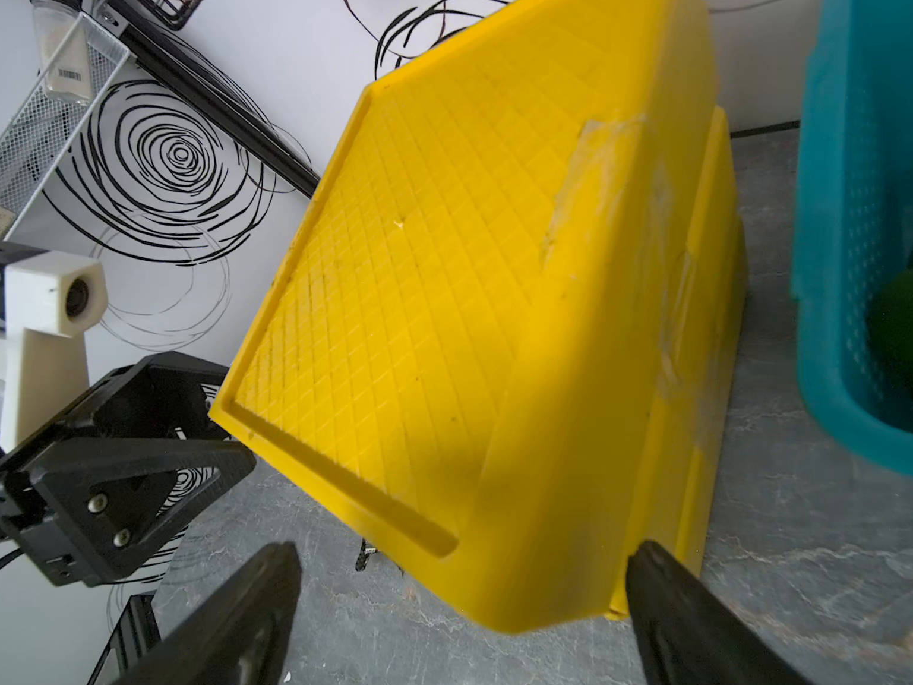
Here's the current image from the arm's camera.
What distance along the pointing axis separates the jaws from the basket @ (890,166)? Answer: 203 mm or so.
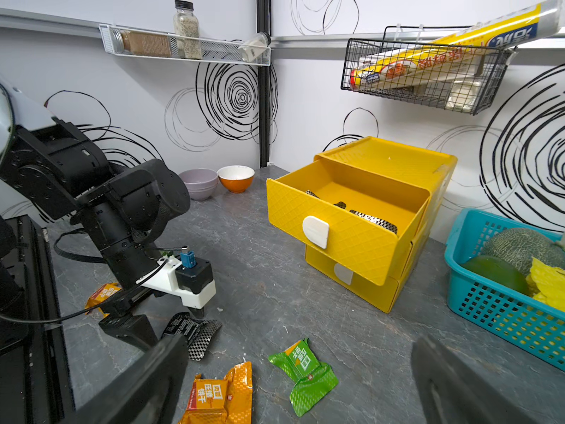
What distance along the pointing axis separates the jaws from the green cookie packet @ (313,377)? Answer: 126 mm or so.
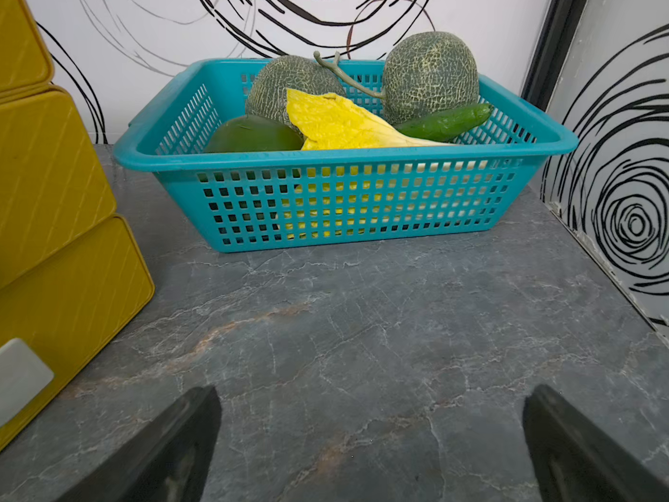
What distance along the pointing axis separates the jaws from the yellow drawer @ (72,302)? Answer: 82 mm or so.
